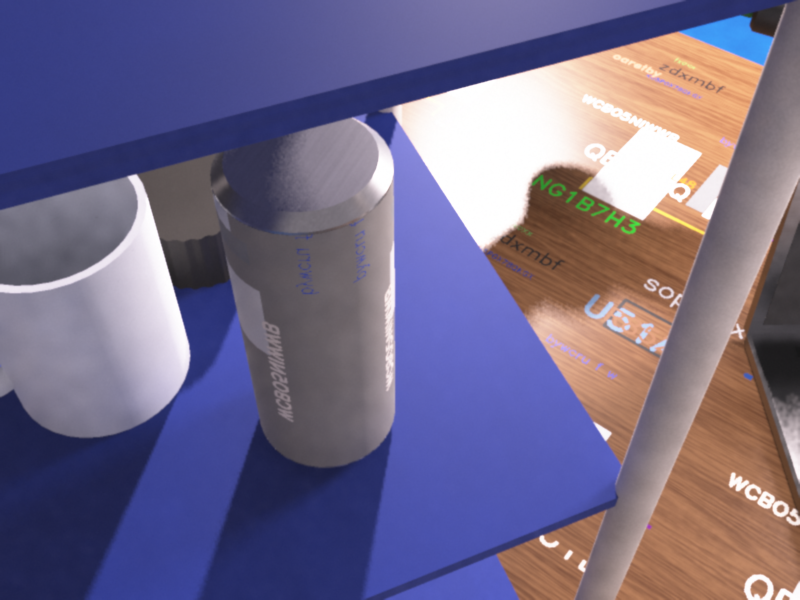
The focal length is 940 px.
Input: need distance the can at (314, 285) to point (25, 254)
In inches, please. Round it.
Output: 6 inches
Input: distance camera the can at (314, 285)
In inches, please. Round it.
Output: 11 inches
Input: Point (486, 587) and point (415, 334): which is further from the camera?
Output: point (486, 587)
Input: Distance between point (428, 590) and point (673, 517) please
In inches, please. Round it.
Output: 6 inches
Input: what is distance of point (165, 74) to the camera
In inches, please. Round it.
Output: 6 inches
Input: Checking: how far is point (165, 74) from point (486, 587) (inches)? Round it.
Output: 18 inches
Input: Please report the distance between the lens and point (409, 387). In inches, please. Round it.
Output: 15 inches
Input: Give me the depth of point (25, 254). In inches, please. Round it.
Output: 14 inches
